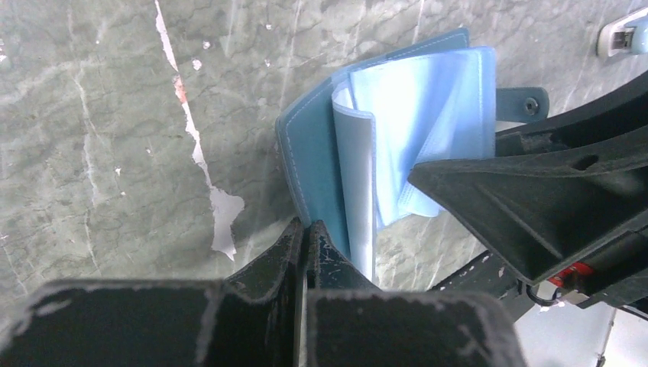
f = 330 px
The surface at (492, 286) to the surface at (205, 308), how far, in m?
0.357 m.
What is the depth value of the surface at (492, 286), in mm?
327 mm.
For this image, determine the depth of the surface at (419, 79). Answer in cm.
16.0 cm.
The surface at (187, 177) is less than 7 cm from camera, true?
Nope.
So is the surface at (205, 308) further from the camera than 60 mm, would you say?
Nope.
